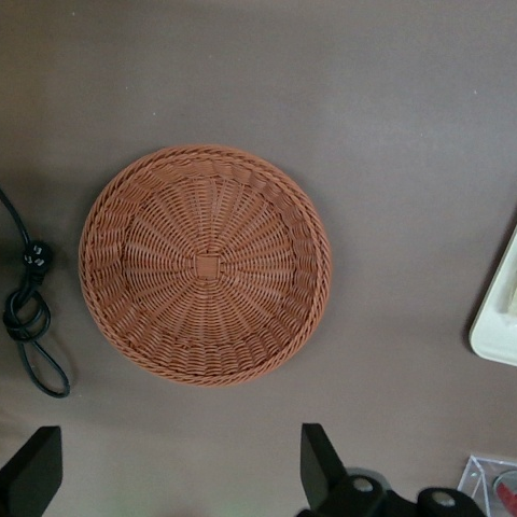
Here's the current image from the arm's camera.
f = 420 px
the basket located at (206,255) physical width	29.0 cm
